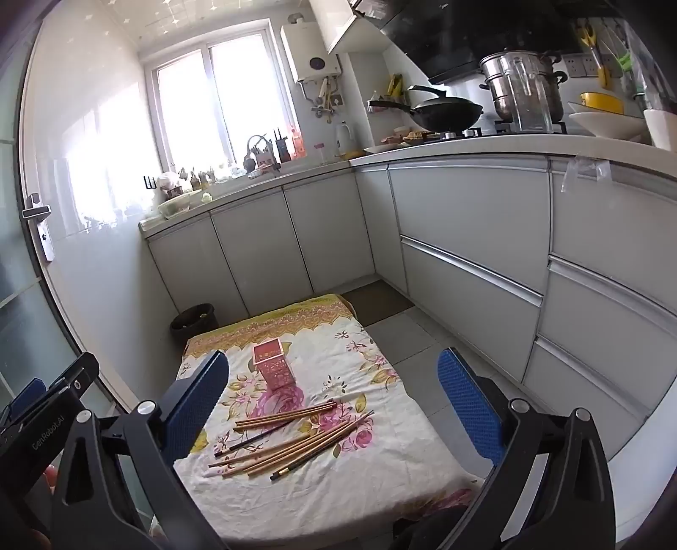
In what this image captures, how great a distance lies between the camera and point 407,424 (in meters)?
0.429

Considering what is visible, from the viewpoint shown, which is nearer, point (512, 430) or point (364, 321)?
point (512, 430)

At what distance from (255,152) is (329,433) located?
71.98 inches

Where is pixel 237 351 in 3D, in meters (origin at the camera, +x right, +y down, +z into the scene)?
(-0.311, 0.232, 0.781)

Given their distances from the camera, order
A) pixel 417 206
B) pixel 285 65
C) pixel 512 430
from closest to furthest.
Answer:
1. pixel 512 430
2. pixel 417 206
3. pixel 285 65

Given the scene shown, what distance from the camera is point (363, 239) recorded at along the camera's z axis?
1.520 m

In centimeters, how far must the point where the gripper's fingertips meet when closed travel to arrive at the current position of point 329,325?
69.1

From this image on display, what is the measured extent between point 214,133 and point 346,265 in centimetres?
143.3

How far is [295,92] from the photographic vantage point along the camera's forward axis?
1.557 meters

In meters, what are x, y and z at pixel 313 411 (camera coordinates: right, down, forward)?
(-0.045, 0.286, 0.516)

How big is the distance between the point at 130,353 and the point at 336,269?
117.3 centimetres

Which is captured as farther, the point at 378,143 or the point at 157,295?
the point at 378,143

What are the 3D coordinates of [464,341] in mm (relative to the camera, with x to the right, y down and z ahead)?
(516, 243, 918)

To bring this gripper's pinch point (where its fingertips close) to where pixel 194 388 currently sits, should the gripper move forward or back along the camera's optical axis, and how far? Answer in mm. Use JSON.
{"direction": "back", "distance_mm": 49}

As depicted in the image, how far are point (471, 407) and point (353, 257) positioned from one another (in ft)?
4.843

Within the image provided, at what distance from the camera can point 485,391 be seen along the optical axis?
0.249 ft

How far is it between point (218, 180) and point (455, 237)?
1.649 m

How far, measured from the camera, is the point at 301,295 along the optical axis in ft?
5.007

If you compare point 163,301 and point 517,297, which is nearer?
point 517,297

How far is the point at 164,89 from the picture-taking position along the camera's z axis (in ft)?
4.386

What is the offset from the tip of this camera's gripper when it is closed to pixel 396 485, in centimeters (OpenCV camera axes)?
(10.1, 30.0, 18.9)

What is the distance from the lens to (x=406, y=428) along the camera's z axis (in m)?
0.422

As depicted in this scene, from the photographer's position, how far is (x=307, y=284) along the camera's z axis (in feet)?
4.975

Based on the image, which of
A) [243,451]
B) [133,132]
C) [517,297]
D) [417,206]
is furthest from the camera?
[133,132]

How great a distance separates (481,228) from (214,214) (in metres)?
1.201

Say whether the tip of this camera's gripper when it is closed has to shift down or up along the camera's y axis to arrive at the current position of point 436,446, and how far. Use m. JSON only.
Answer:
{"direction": "down", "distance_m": 0.256}

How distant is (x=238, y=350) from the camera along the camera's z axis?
784 mm
